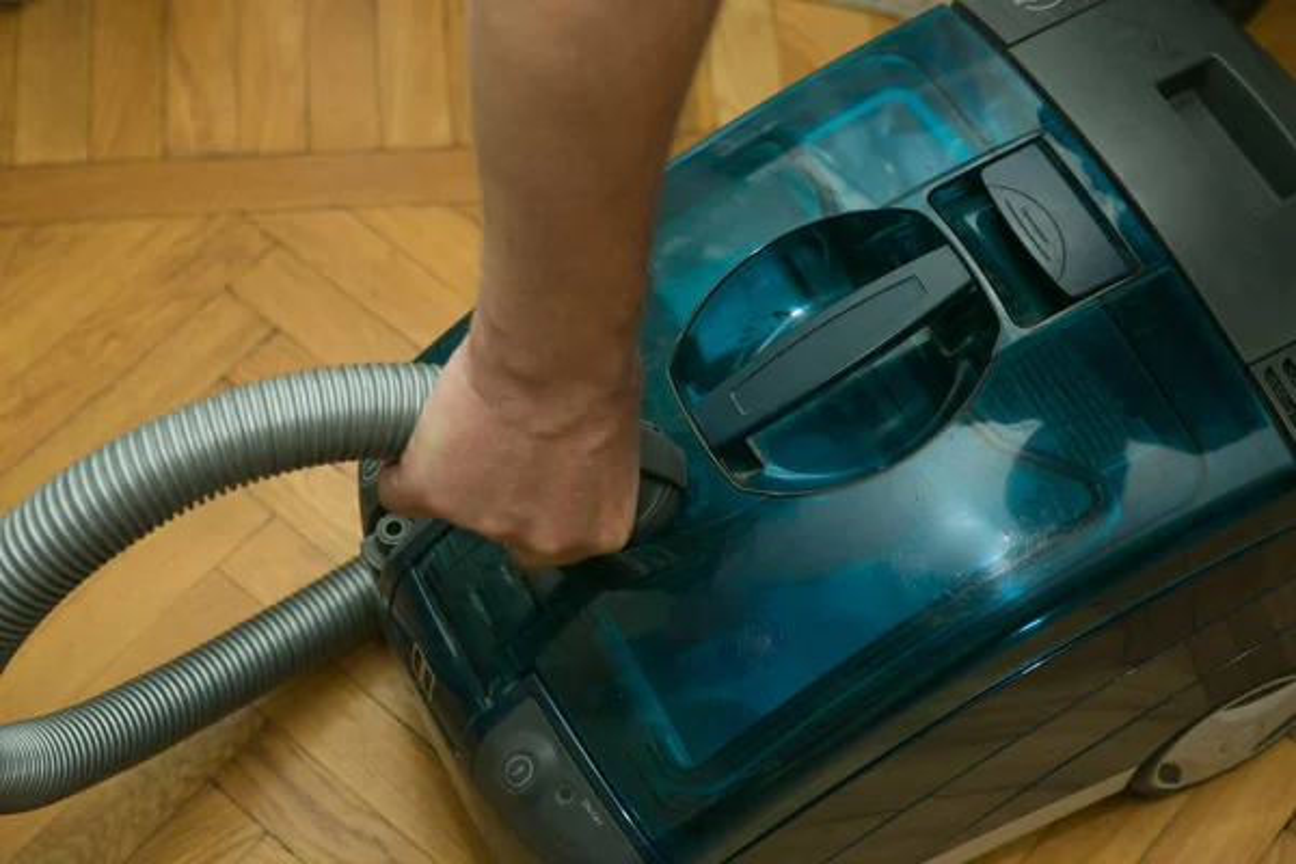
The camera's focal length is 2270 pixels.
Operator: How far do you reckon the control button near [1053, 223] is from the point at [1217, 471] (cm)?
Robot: 12.7
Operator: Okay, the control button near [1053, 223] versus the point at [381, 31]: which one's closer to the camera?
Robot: control button near [1053, 223]
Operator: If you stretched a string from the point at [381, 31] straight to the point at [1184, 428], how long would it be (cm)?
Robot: 68.5
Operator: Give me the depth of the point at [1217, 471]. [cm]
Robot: 94.6
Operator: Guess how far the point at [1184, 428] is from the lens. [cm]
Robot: 95.1
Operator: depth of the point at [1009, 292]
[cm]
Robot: 97.9
